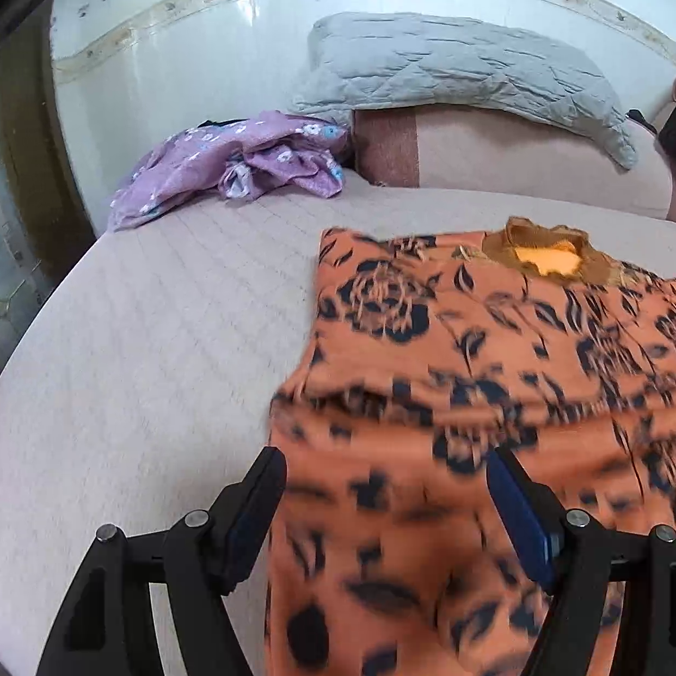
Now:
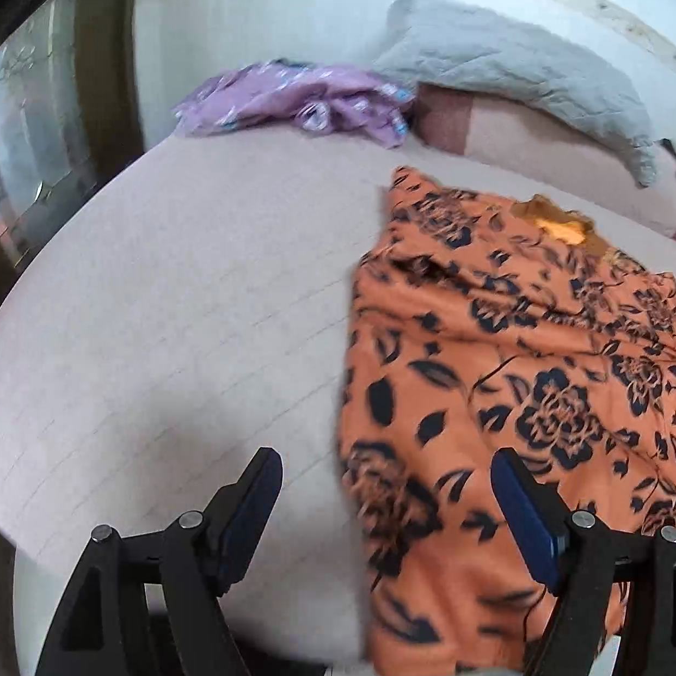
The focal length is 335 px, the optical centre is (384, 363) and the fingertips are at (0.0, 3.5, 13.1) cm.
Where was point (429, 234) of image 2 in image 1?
[367, 331]
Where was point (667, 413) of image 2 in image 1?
out of view
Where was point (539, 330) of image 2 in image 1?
[542, 445]
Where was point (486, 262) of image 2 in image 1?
[454, 355]
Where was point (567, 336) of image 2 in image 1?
[583, 439]
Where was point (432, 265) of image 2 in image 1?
[367, 394]
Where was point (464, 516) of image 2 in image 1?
out of view
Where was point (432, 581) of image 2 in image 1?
out of view
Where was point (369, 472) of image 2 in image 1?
out of view
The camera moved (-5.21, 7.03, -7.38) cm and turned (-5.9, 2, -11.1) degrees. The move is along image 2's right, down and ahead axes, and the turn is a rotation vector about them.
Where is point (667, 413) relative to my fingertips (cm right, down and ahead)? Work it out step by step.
Match in image 1: out of view, so can't triangulate
Estimated depth ≈ 21.2 cm
Right of the camera ≈ 24.8 cm
Down from the camera ≈ 4.4 cm
From the fingertips = (right, down, depth) − fingertips = (24.8, 4.4, 21.2) − (0.0, 3.5, 13.1) = (24.8, 0.9, 8.1) cm
Would closing now pinch that exact spot? no
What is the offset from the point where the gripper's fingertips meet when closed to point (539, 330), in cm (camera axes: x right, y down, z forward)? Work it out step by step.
Match in image 1: (542, 445)
Lens distortion: too large to triangulate
Estimated depth ≈ 24.4 cm
Right of the camera ≈ 12.3 cm
Down from the camera ≈ -2.6 cm
From the fingertips = (right, down, depth) − fingertips = (12.3, -2.6, 24.4) − (0.0, 3.5, 13.1) = (12.3, -6.1, 11.3) cm
Would closing now pinch that exact spot? no
